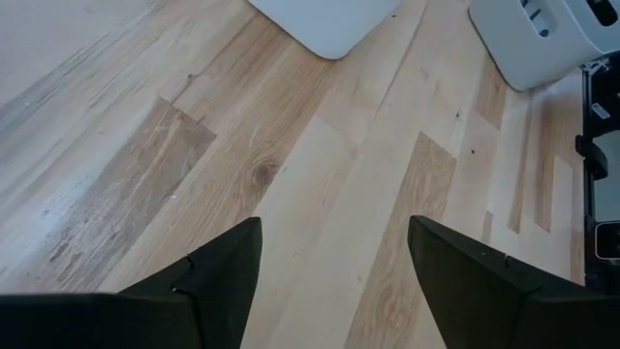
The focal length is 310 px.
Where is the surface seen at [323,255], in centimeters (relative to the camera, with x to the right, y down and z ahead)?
(0.7, 4.9, 20.0)

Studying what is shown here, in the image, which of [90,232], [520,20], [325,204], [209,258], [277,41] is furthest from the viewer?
[520,20]

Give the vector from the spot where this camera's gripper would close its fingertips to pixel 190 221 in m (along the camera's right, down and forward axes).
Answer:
(-0.077, 0.005, 0.063)

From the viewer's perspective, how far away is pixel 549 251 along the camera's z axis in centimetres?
30.3

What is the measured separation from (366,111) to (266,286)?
0.509ft

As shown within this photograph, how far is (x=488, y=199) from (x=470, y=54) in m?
0.172

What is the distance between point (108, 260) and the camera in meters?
0.151

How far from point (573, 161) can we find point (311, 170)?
36.1cm

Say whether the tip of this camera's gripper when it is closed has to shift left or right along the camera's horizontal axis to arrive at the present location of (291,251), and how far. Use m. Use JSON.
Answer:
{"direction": "left", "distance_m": 0.023}

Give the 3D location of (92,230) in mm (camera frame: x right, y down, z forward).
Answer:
(-107, 26, 152)

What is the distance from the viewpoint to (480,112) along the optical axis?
0.325 m

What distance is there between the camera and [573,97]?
434 mm

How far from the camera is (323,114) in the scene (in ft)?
0.770

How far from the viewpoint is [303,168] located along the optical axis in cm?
21.4

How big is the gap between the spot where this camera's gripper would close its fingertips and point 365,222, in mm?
116

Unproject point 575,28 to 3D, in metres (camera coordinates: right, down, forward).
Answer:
(0.251, -0.141, 0.295)

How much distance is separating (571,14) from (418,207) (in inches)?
9.68

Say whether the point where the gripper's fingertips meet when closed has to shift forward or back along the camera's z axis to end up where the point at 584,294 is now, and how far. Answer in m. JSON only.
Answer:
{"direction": "back", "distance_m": 0.053}

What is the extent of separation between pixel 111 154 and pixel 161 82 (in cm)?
5.3

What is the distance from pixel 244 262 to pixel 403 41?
0.957 feet

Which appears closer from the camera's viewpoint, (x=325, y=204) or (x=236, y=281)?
(x=236, y=281)

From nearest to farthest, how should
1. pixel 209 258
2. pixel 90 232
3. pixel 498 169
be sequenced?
pixel 209 258, pixel 90 232, pixel 498 169

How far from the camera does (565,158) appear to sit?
37.3 cm

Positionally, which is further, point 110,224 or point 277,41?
point 277,41

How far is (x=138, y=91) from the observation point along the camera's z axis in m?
0.182

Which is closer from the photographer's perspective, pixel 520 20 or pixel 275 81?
pixel 275 81

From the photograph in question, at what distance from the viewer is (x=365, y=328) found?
0.197m
